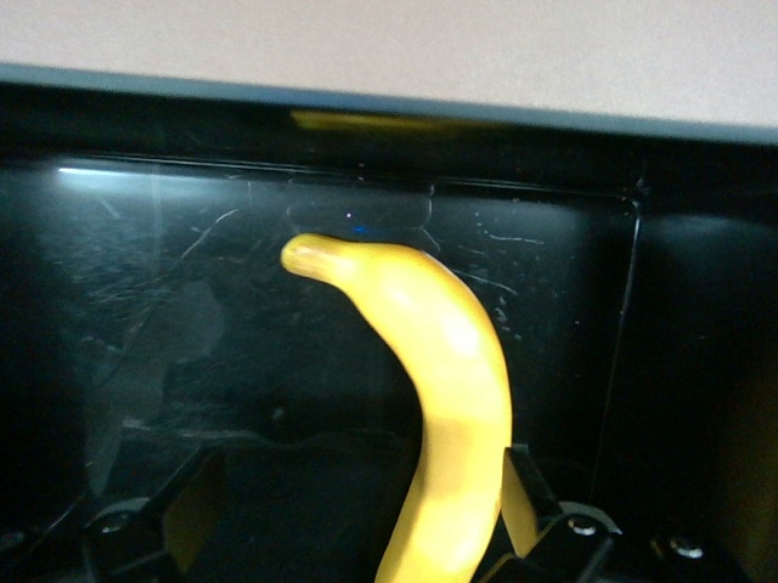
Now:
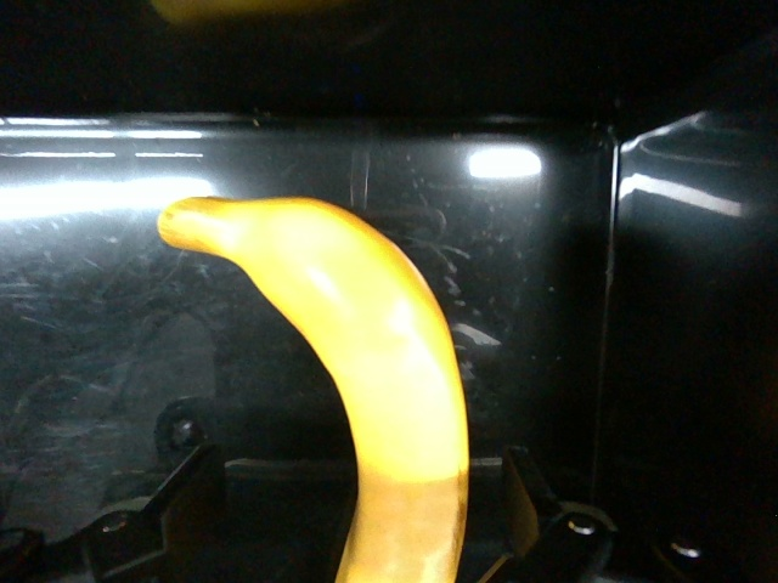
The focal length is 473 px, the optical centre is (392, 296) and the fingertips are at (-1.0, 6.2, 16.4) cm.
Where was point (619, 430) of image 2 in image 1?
[620, 435]
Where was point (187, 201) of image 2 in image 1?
[308, 239]
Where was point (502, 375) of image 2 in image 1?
[533, 386]
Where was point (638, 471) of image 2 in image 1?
[634, 468]
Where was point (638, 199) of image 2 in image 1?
[653, 263]
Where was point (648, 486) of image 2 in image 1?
[641, 479]
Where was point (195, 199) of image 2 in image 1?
[312, 237]
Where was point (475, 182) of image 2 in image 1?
[526, 236]
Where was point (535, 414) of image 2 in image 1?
[555, 419]
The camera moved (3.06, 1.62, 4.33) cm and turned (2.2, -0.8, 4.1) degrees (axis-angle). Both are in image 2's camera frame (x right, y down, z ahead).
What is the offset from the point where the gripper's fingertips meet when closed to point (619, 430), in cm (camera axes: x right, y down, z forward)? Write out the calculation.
Same point in image 1: (620, 435)
Lens distortion: small
Corrected for the turn = (620, 435) rotated by (-2.2, 0.8, -4.1) degrees = (641, 439)
Disparity in x = 641 − 619 = 22 px
Pixels from centre = 641 − 392 = 249 px
Depth = (focal length × move right − pixels from centre × move ahead) / disparity = (473 × 3.06 − 249 × 4.33) / 22 = (1447.38 − 1078.17) / 22 = 369.21 / 22 = 16.8 cm
Right of the camera = (x − centre x) × depth / focal length = (619 − 392) × 16.8 / 473 = 8.1 cm
Down from the camera = (y − centre y) × depth / focal length = (430 − 296) × 16.8 / 473 = 4.8 cm
From the fingertips = (right, down, depth) − fingertips = (8.1, 4.8, 16.8) − (-1.0, 6.2, 16.4) = (9.1, -1.4, 0.4) cm
Between the fingers? no
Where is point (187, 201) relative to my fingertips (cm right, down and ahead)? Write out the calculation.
Same point in image 1: (308, 239)
Lens distortion: small
Corrected for the turn = (308, 239) rotated by (-2.2, 0.8, -4.1) degrees = (312, 263)
Disparity in x = 312 − 187 = 125 px
Pixels from centre = 312 − 392 = -80 px
Depth = (focal length × move right − pixels from centre × move ahead) / disparity = (473 × 3.06 − (-80) × 4.33) / 125 = (1447.38 − (-346.4)) / 125 = 1793.78 / 125 = 14.4 cm
Right of the camera = (x − centre x) × depth / focal length = (187 − 392) × 14.4 / 473 = -6.2 cm
Down from the camera = (y − centre y) × depth / focal length = (201 − 296) × 14.4 / 473 = -2.9 cm
From the fingertips = (right, down, depth) − fingertips = (-6.2, -2.9, 14.4) − (-1.0, 6.2, 16.4) = (-5.2, -9.1, -2.0) cm
Between the fingers? no
